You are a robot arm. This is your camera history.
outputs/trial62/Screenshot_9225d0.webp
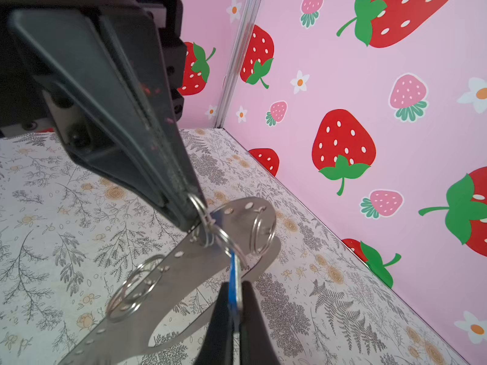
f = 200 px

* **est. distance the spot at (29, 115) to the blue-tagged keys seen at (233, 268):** 11.2 cm
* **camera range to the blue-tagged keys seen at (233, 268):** 8.8 cm
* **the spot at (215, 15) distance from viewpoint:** 64.8 cm
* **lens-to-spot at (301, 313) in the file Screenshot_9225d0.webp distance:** 39.1 cm
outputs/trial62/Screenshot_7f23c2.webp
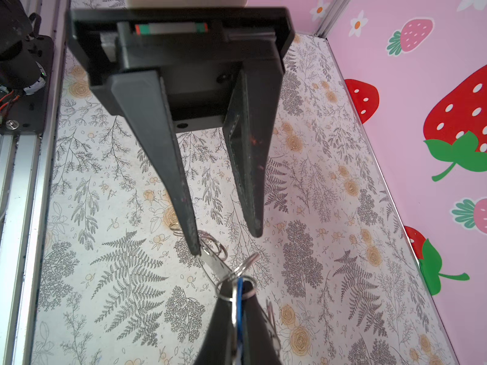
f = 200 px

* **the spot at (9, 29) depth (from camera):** 26.0 cm
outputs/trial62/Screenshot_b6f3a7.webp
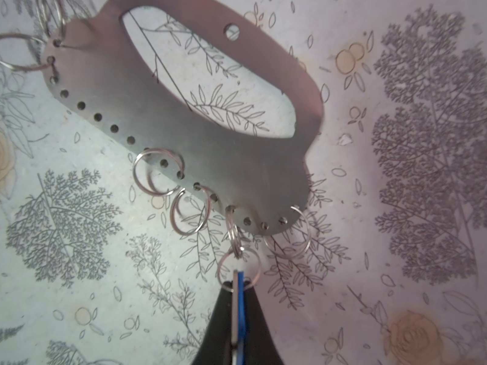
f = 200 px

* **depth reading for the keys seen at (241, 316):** 7.6 cm
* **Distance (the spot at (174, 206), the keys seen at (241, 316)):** 5.9 cm
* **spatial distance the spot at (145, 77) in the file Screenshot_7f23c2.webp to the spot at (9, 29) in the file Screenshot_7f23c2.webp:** 36.2 cm
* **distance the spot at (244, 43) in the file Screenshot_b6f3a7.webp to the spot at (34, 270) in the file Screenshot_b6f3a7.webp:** 16.0 cm
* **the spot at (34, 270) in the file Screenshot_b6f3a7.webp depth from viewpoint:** 10.8 cm
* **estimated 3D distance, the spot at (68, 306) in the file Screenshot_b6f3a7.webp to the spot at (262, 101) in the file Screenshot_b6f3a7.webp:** 14.7 cm
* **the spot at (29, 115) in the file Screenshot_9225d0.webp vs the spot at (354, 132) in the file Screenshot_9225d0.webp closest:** the spot at (29, 115) in the file Screenshot_9225d0.webp
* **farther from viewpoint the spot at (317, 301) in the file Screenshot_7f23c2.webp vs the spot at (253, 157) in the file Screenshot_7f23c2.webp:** the spot at (317, 301) in the file Screenshot_7f23c2.webp
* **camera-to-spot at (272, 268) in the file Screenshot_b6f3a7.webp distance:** 11.0 cm
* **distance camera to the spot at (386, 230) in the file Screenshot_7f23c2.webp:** 49.7 cm
